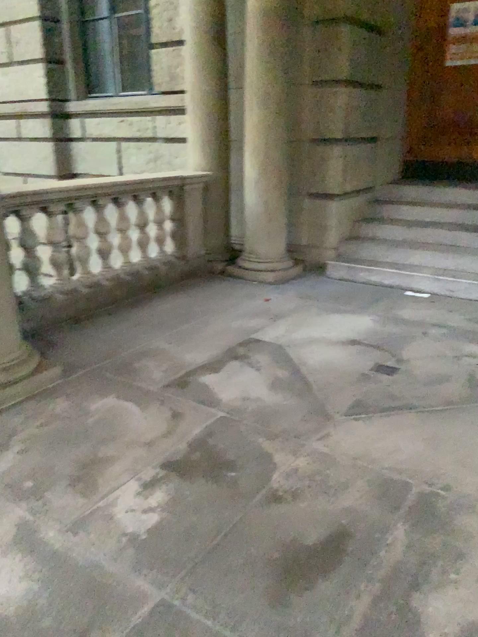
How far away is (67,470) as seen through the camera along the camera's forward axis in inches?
89.6

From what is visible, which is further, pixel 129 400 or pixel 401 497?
pixel 129 400

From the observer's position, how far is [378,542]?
186 cm

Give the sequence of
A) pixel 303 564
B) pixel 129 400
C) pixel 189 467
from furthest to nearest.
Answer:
1. pixel 129 400
2. pixel 189 467
3. pixel 303 564

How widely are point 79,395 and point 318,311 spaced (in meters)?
2.08

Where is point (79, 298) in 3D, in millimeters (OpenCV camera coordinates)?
(-1252, -102, 4180)

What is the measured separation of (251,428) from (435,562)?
1059mm

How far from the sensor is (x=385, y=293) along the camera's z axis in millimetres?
4633

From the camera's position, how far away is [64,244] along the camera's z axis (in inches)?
160

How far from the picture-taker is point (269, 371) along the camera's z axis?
3.24 meters

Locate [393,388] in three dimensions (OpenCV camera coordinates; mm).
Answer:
(881, 435, 2996)

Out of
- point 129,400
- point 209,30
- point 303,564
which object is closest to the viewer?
point 303,564

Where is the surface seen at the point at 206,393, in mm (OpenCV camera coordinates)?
(-176, 458, 2963)

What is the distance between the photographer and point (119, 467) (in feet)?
7.50

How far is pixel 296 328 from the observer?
3.89 m

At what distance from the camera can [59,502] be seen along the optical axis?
2.08m

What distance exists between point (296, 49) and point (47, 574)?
453 cm

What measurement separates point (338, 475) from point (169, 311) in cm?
234

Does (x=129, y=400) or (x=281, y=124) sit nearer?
(x=129, y=400)

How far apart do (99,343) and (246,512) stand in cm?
196

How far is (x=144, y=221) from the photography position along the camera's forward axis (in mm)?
4762

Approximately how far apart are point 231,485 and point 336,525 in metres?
0.46

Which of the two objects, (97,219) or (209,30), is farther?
(209,30)
